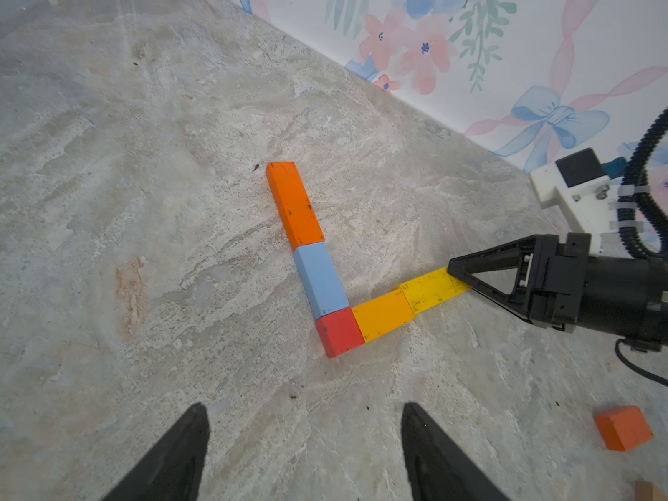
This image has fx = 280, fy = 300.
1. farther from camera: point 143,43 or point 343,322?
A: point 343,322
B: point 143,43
B
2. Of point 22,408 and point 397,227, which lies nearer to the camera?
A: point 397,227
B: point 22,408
B
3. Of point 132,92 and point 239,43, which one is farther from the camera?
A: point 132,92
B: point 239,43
B
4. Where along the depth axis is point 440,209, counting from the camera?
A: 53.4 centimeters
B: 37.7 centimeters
B
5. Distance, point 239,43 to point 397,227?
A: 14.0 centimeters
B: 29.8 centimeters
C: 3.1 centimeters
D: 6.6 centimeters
B
